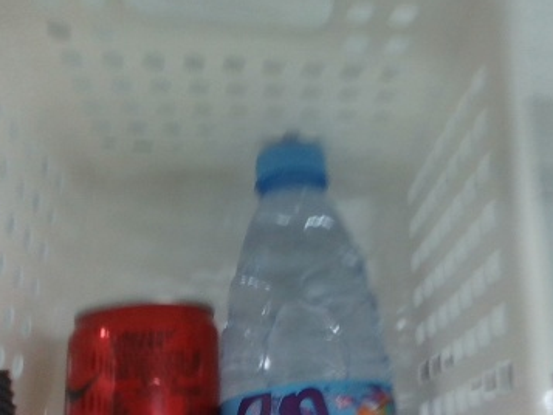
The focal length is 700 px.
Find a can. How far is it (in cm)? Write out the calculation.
Position in the image: (143, 350)
Opposite edges: (67, 358), (219, 358)
Span in the image = 219 - 67 = 152 px
True span ≈ 5.4 cm
Depth = focal length · true span / span in the image = 700 · 5.4 / 152 = 24.9 cm
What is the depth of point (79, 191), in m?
0.32
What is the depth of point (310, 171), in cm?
29.8
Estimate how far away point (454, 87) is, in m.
0.26
